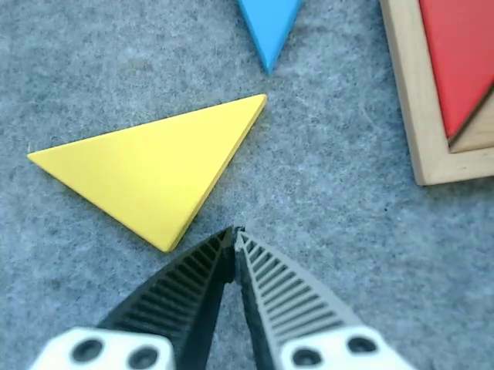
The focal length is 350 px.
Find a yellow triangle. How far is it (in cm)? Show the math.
Pixel: (155, 170)
Endpoints: (146, 123), (177, 244)
Size in pixels = √((177 − 146)² + (244 − 123)²) = 125 px
Real size ≈ 4.5 cm
Depth = focal length × real size ÷ size in pixels = 350 × 4.5 ÷ 125 = 12.6 cm
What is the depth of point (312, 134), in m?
0.13
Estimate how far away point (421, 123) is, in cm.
11.6
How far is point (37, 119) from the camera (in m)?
0.14
